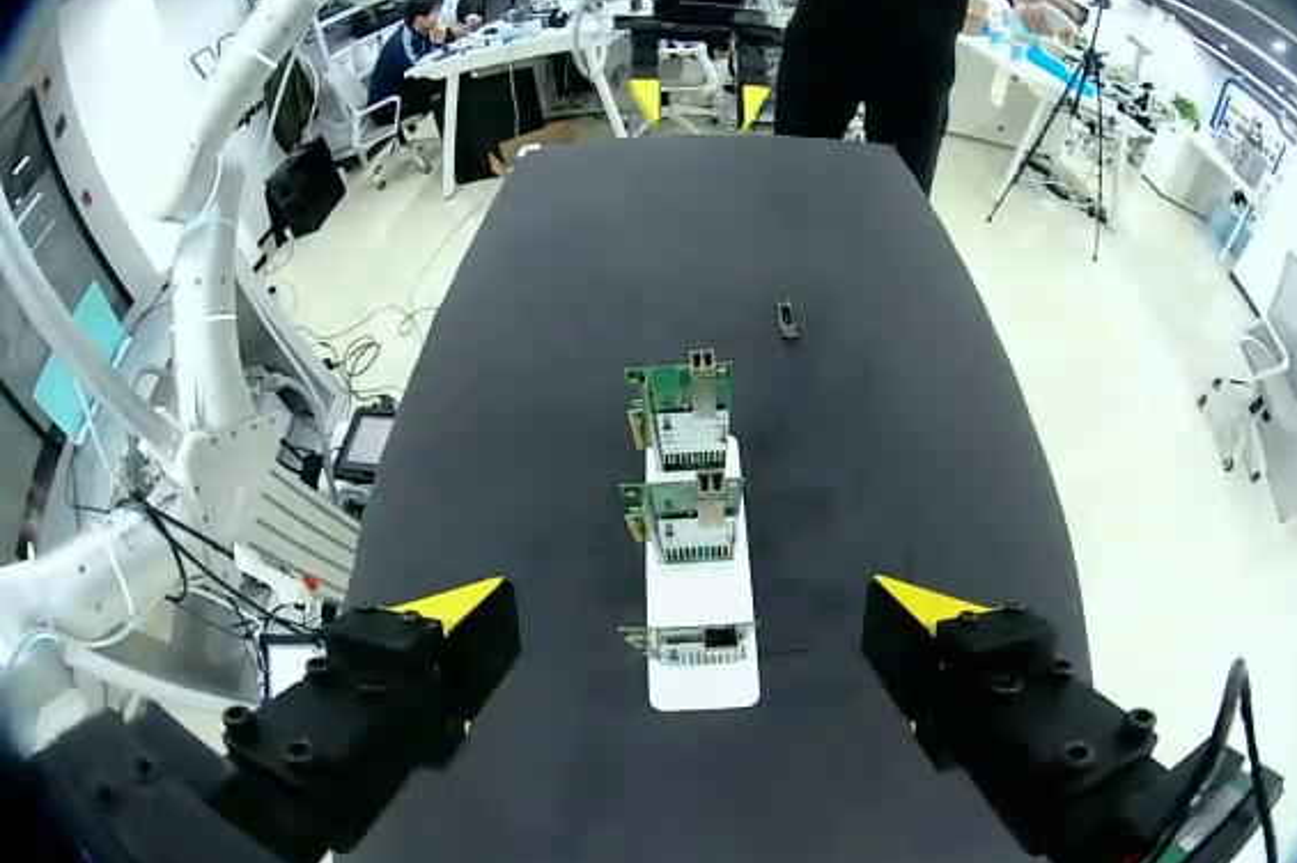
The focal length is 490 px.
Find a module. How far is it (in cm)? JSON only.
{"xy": [680, 407], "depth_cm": 31.8}
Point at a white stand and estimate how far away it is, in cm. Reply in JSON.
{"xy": [701, 593], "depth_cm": 35.3}
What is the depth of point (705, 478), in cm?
24.7
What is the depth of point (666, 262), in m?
0.562
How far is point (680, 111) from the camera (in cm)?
219.9
